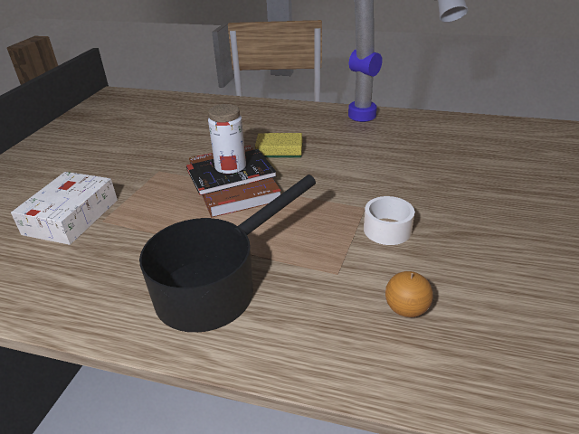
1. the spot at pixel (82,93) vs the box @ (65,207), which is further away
the spot at pixel (82,93)
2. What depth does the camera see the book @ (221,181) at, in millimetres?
1000 mm
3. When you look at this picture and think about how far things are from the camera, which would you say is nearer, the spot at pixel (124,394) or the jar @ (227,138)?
the jar @ (227,138)
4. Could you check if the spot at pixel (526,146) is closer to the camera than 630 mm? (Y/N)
N
